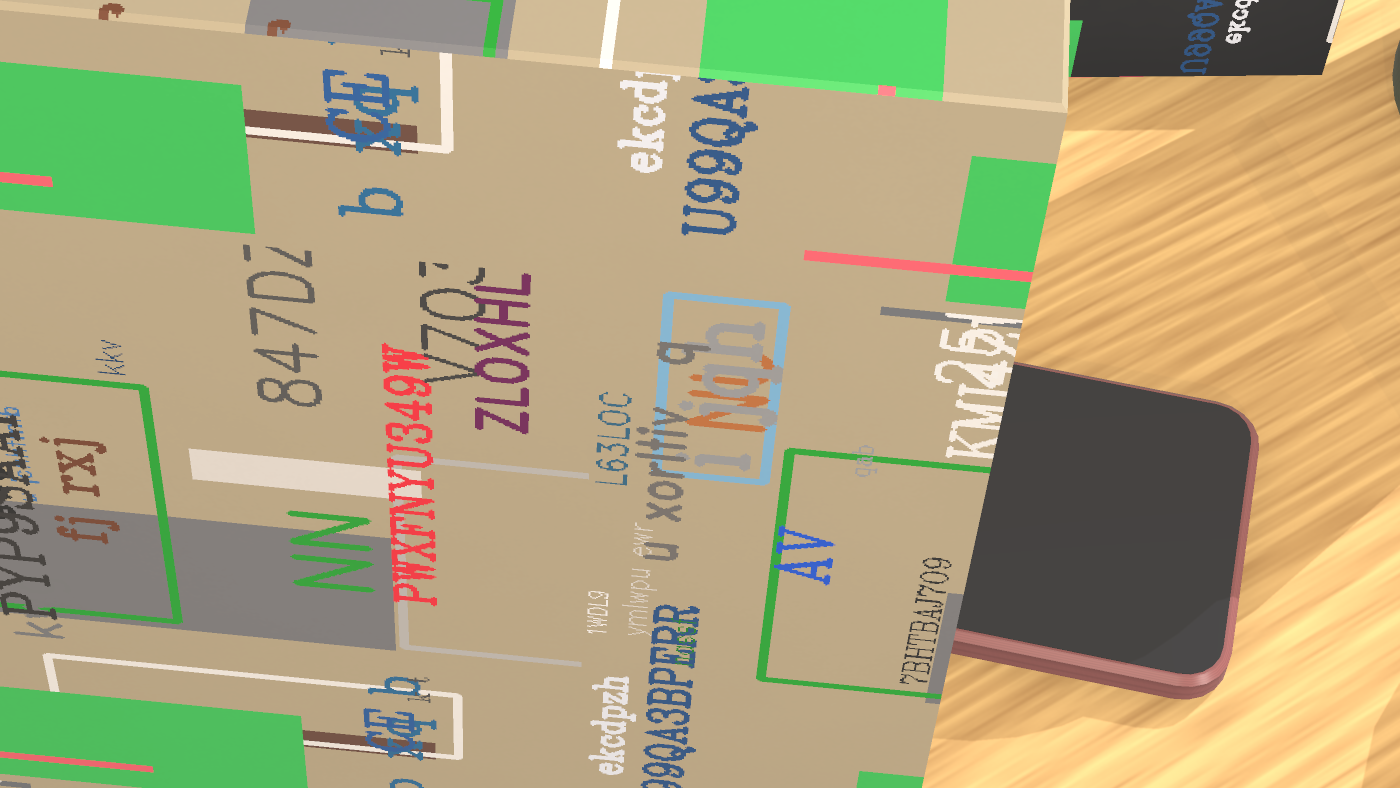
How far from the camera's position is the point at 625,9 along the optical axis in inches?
15.96

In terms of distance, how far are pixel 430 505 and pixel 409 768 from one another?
7.9 cm

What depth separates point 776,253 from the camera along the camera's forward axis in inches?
16.81

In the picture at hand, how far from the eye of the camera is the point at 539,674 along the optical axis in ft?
1.699

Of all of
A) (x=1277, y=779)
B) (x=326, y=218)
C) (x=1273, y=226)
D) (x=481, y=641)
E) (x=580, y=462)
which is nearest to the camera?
(x=326, y=218)

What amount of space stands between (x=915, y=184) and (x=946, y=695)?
0.261 meters

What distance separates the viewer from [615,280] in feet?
1.426

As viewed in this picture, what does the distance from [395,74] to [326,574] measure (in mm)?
117

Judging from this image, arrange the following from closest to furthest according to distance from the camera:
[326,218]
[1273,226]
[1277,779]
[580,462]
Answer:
[326,218] < [580,462] < [1277,779] < [1273,226]

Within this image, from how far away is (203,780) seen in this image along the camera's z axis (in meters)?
0.555

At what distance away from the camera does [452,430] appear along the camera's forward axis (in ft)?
1.528

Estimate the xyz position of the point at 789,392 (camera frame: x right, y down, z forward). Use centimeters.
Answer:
(1.2, 0.0, 45.2)

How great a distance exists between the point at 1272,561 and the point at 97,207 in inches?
12.76

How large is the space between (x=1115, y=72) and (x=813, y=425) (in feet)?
1.042

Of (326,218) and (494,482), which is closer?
(326,218)

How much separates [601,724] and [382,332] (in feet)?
0.345

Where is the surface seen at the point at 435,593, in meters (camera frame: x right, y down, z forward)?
(-0.040, 0.030, 0.501)

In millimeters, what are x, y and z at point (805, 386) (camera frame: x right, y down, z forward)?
(14, -1, 450)

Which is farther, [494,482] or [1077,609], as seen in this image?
[1077,609]

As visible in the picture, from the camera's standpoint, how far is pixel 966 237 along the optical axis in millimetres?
421

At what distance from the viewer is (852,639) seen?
0.502m

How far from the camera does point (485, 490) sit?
0.477 m
